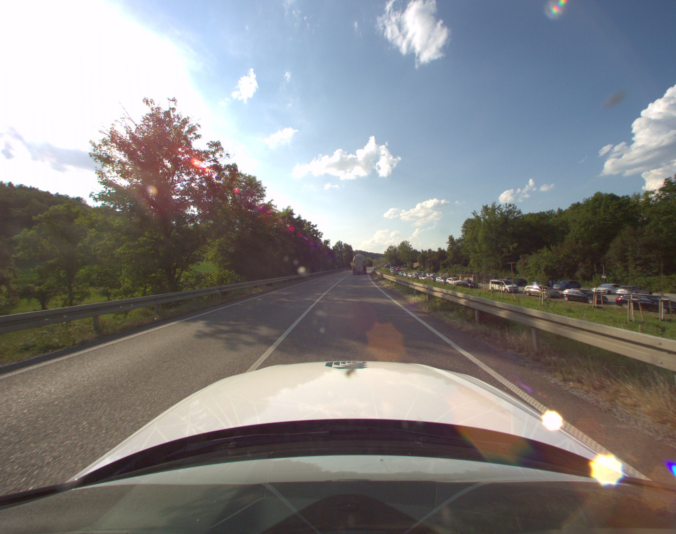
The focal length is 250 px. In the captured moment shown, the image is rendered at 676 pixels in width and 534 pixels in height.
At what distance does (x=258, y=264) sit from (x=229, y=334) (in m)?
20.2

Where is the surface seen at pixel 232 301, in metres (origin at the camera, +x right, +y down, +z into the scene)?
(-5.29, 1.67, 12.09)

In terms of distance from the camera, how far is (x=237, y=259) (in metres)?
23.3

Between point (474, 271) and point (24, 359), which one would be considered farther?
point (474, 271)

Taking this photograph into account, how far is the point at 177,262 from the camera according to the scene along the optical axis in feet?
57.3

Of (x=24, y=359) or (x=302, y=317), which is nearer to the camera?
(x=24, y=359)

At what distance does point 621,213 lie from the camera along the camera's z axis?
46508 millimetres

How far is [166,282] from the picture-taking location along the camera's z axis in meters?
17.4

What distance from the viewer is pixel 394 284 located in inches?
721

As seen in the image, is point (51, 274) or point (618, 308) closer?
point (618, 308)

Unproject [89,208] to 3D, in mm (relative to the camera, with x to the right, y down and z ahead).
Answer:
(-14145, -3140, 14108)

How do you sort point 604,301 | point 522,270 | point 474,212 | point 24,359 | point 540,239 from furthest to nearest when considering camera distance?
point 474,212
point 540,239
point 522,270
point 604,301
point 24,359

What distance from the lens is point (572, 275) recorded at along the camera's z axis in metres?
47.6

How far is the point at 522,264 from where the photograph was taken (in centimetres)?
5826

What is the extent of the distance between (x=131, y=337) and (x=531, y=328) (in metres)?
8.36

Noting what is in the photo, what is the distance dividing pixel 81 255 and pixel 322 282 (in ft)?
129

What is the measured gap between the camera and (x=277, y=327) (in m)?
6.55

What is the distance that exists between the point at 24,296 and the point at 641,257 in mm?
112334

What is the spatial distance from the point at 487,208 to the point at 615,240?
2756 centimetres

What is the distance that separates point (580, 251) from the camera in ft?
154

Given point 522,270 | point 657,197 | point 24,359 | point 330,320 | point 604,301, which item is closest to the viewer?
point 24,359

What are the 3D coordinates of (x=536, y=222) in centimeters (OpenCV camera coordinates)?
(5425, -1183, 7066)

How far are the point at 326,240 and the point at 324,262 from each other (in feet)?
19.9
